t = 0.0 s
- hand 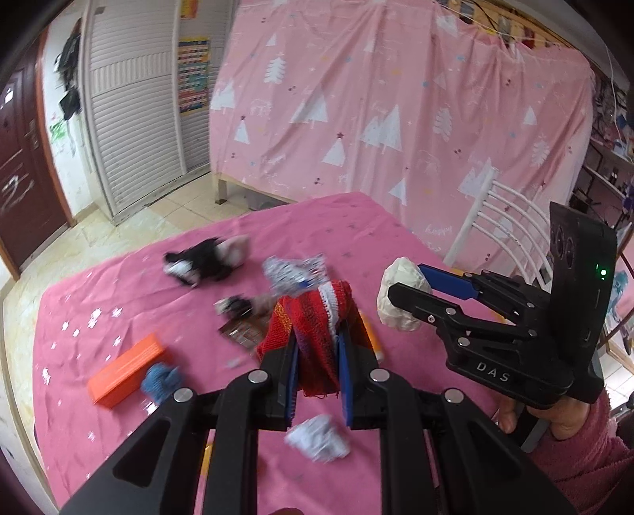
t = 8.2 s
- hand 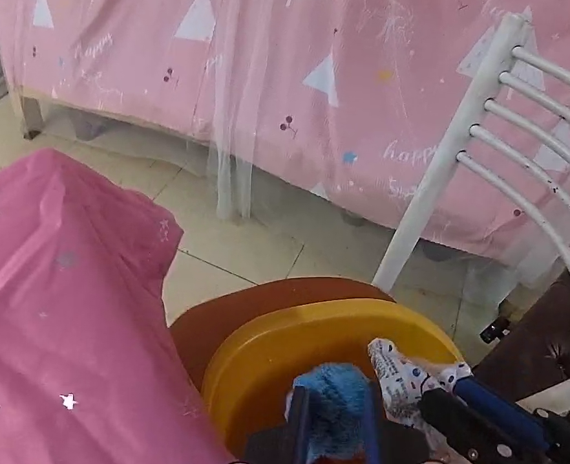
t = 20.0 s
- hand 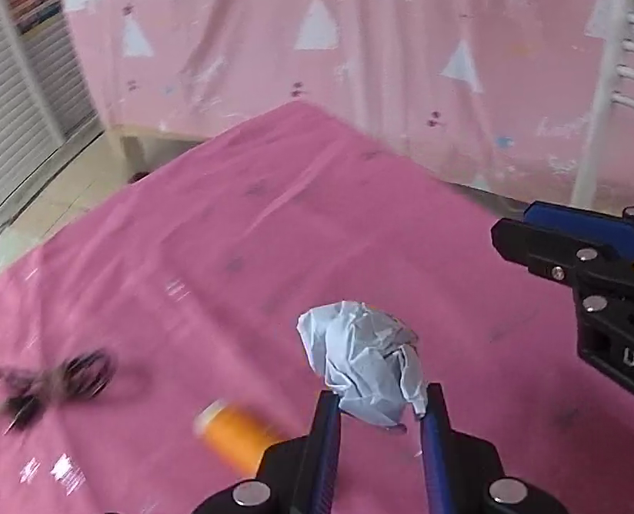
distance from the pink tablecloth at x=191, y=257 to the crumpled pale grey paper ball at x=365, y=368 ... 183 millimeters
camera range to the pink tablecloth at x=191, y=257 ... 266 millimeters
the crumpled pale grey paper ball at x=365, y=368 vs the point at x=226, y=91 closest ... the crumpled pale grey paper ball at x=365, y=368
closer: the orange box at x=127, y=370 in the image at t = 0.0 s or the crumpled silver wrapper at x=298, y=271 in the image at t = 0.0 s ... the orange box
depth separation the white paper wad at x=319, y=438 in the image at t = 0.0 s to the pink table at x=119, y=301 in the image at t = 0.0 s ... 72 millimeters
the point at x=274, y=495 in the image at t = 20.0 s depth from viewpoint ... 76 millimeters
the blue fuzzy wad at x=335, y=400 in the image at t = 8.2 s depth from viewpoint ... 113 millimeters
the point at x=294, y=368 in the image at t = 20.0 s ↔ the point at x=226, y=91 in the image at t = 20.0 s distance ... 1183 millimeters
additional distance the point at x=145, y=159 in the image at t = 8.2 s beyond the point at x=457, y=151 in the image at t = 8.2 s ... 919 millimeters
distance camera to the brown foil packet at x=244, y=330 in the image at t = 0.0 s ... 202 millimeters
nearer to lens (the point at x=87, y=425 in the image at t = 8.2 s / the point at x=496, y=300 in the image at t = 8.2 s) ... the point at x=87, y=425 in the image at t = 8.2 s
